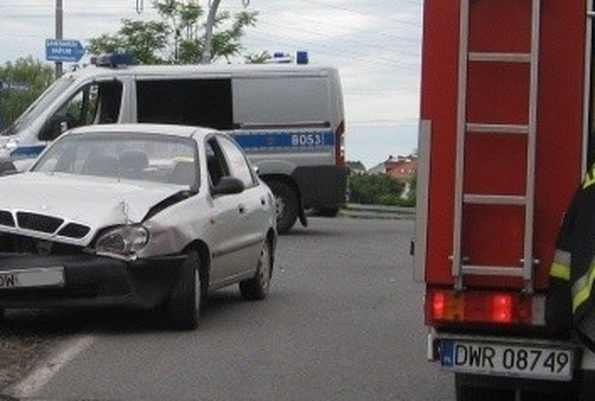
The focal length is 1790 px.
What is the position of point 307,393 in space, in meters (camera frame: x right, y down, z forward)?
(0.06, 1.12, 10.45)

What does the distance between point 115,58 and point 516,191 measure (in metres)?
17.0

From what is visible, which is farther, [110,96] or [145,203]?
[110,96]

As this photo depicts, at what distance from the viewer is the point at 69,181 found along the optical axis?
44.6ft

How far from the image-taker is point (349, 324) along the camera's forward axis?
13966mm

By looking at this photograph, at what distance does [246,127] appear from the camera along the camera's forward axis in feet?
80.6

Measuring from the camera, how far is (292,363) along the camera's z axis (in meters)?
11.7

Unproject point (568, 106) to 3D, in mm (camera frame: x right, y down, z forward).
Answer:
(1171, -404, 7749)

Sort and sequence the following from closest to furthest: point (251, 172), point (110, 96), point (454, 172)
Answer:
point (454, 172) → point (251, 172) → point (110, 96)

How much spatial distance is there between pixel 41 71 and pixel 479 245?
6709 cm

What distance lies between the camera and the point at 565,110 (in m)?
7.76

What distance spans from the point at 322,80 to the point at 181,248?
12.2m

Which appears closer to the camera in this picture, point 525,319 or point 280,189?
point 525,319

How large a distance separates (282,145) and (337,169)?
85 cm

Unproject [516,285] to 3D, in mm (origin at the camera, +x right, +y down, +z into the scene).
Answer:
(942, 365, 7750)

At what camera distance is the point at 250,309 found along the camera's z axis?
14892mm

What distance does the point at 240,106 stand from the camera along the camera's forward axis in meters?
24.6

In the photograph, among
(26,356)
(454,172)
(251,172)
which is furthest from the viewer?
(251,172)

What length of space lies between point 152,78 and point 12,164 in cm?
644

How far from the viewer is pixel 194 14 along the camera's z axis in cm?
5086

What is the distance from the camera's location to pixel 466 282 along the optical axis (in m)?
7.78

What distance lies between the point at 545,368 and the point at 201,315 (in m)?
6.68
